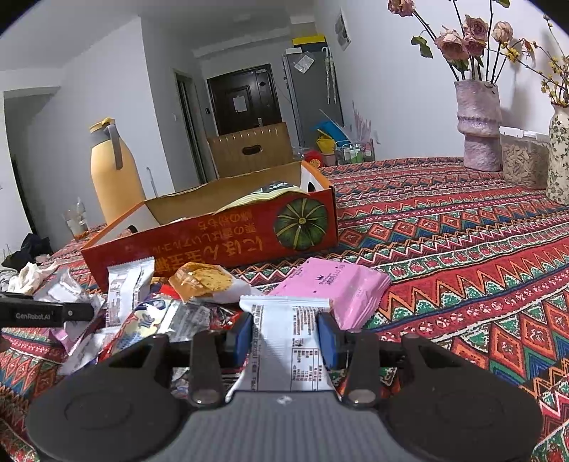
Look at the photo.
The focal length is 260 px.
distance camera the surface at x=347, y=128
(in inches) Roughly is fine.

101 in

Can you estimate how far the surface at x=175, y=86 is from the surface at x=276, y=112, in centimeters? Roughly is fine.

200 cm

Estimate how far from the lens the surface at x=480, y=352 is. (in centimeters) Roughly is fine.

13 cm

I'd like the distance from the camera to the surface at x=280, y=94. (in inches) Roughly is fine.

160 in

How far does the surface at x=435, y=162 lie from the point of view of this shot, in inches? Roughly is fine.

24 in

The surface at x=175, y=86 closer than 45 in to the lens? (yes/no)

No

